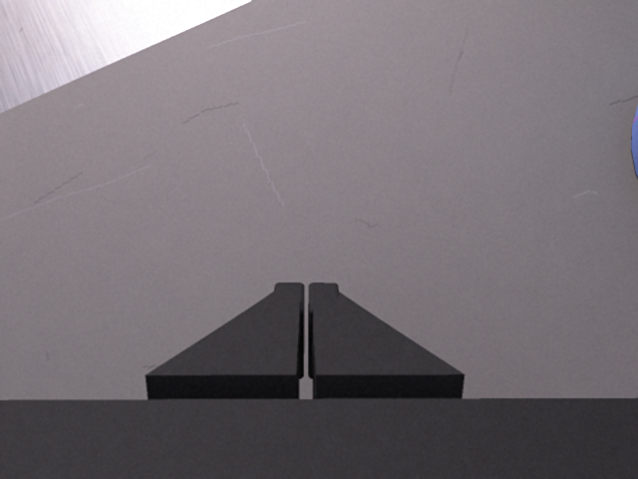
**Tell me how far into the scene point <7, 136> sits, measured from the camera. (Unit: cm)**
about 21.7 cm

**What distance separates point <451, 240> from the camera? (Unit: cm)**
about 15.8 cm

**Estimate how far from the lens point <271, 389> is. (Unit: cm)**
about 8.5 cm

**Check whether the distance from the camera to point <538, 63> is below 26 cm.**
yes

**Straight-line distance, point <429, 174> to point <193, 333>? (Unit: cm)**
about 9.0 cm

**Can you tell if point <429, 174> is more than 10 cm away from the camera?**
yes

